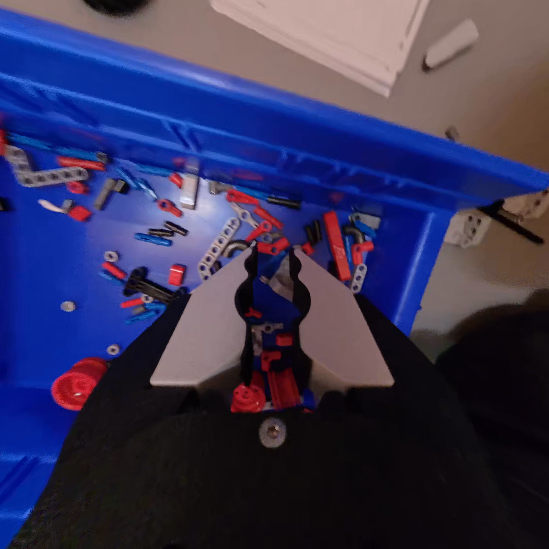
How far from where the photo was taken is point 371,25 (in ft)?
0.497

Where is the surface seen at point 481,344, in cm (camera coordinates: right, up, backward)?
(17.6, -6.0, -19.6)

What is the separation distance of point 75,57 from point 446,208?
0.539 feet

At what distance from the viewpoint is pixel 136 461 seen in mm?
46

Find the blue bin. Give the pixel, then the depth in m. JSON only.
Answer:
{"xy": [267, 124], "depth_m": 0.079}

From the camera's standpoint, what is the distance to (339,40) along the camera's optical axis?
152 millimetres

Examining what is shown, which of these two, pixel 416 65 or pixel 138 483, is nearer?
pixel 138 483

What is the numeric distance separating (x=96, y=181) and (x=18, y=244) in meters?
0.070

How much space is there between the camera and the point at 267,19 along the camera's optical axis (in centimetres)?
14.6

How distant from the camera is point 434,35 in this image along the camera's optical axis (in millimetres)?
157

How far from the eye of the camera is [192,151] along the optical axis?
4.46 inches

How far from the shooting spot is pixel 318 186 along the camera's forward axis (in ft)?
0.415

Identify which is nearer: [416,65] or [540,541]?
[540,541]

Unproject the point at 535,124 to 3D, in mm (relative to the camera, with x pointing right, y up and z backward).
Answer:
(201, 115, -177)

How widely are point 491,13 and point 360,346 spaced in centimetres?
24.9

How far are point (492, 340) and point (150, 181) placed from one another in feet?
0.966

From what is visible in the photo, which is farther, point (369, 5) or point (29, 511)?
point (369, 5)

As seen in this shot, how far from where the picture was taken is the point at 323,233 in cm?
17.8
